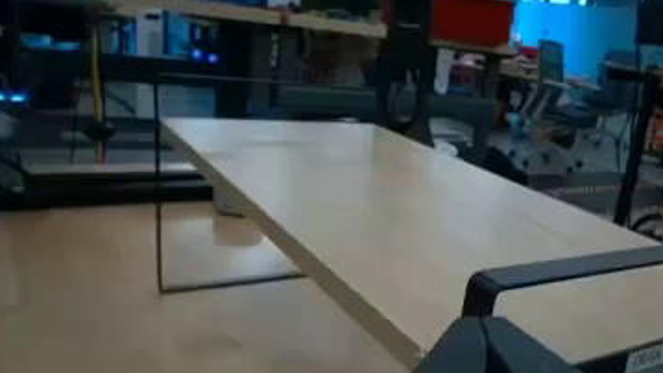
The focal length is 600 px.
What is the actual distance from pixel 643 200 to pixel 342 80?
1880 millimetres

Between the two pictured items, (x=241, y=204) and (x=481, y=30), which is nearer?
(x=241, y=204)

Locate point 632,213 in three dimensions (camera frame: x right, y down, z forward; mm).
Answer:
(1718, 146, 3205)

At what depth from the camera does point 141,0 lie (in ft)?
8.46

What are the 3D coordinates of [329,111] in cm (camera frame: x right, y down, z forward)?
(0.4, -36.4, 304.5)

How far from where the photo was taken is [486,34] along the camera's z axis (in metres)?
3.17

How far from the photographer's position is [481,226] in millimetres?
321

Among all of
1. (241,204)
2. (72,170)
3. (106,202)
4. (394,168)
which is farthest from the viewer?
(72,170)

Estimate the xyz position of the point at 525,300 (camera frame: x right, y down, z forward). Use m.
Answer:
(0.078, 0.045, 0.228)

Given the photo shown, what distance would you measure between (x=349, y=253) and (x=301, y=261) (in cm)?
2.1

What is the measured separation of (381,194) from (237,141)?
0.449ft

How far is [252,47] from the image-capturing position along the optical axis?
9.396 ft

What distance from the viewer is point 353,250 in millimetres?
269

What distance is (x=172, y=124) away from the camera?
47.5cm

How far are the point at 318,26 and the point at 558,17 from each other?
2781 millimetres

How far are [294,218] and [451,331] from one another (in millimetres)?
210

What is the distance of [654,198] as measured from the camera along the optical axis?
10.686ft

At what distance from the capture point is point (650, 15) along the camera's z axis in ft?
8.86

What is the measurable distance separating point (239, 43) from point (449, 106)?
123.2 cm

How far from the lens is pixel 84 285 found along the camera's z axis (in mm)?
530

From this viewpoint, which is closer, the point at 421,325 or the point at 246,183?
the point at 421,325

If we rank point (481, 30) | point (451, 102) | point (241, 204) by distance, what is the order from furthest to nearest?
point (451, 102), point (481, 30), point (241, 204)

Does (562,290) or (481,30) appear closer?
(562,290)
